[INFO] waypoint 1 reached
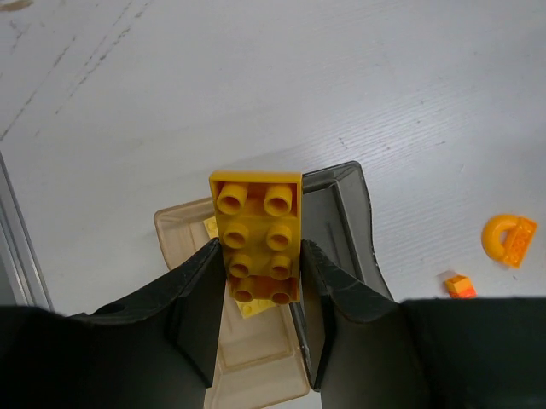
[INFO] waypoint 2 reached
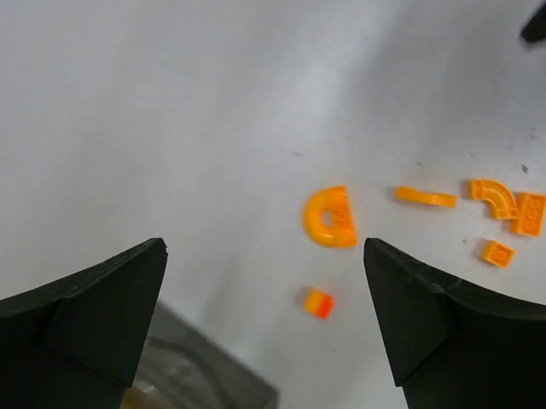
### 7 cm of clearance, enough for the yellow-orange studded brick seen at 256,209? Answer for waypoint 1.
Yes

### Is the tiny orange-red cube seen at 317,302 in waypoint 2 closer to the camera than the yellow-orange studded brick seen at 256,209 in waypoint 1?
No

